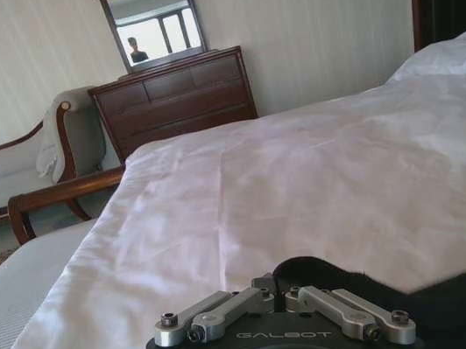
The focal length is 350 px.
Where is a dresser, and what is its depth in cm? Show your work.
Position in the image: (199, 92)
Edge pixels: (105, 125), (247, 77)
Span in pixels = √((247 − 105)² + (125 − 77)²) = 150 px
True span ≈ 112.0 cm
Distance = focal length × true span ÷ span in pixels = 350 × 112.0 ÷ 150 = 261.3 cm
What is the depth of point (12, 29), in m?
2.671
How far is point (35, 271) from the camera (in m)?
0.965
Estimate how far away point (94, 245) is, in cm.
63.0
